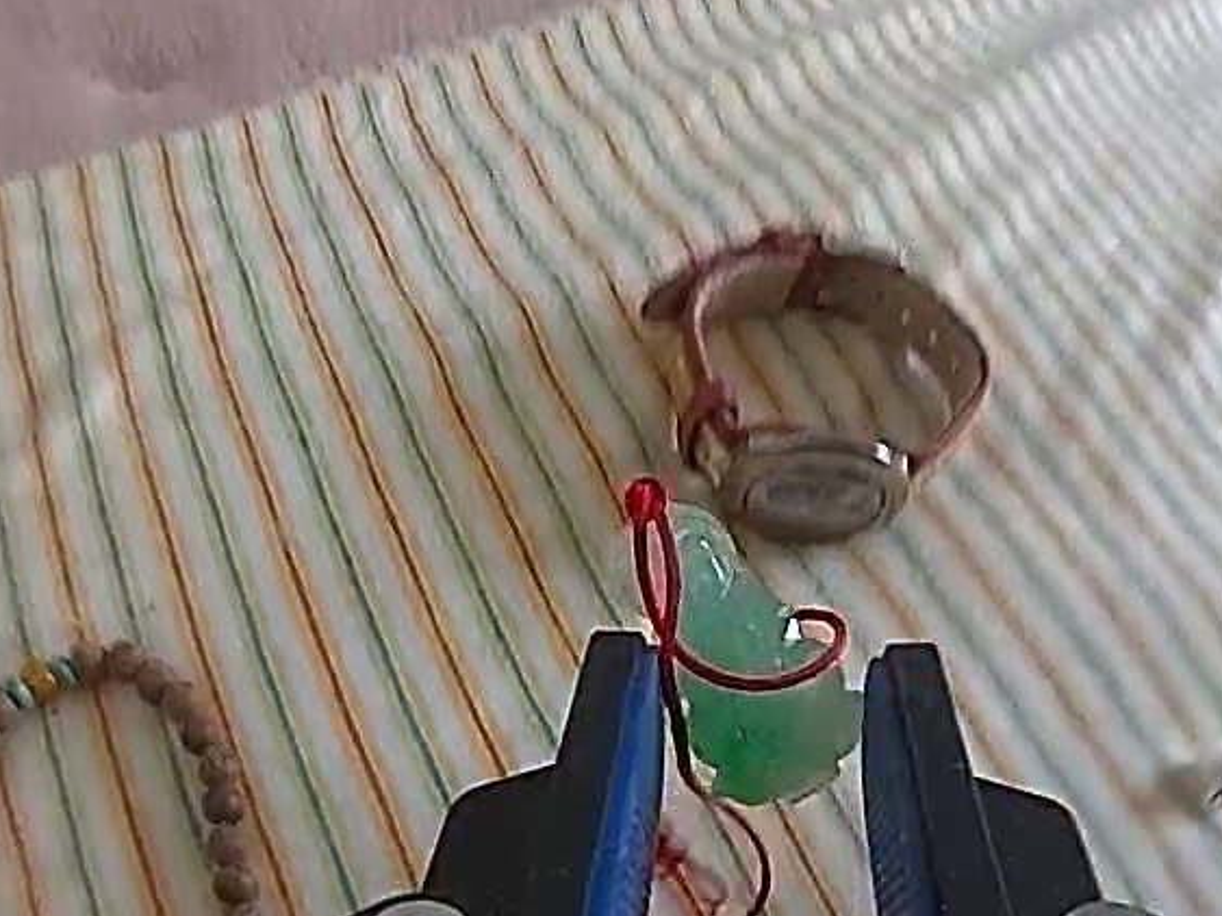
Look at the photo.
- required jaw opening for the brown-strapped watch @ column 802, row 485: 2.3 inches
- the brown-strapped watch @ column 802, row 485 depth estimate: 9.0 inches
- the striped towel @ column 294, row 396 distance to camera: 9.2 inches
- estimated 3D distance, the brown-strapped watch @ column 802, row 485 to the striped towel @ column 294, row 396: 3.7 inches
